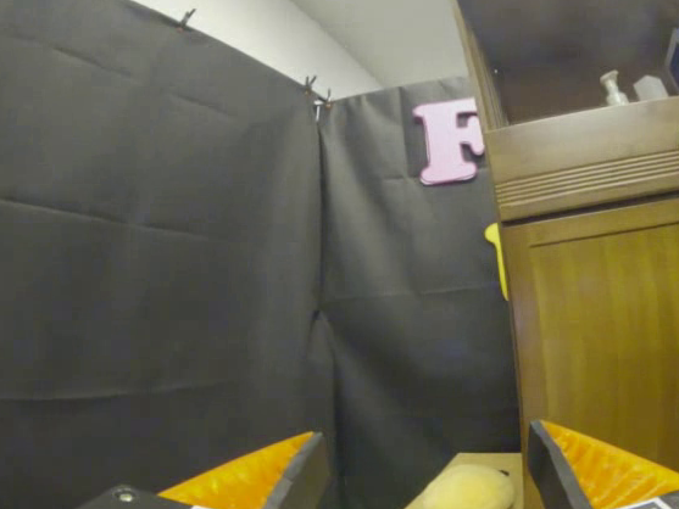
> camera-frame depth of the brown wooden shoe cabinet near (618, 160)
33.2 cm.
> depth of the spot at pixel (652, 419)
31.7 cm.
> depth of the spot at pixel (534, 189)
38.9 cm.
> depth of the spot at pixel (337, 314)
108.1 cm.
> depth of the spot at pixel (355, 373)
105.9 cm.
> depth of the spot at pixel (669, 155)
29.8 cm.
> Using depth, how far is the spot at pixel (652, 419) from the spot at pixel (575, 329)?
17.7 cm.
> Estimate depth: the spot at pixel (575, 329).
37.6 cm.
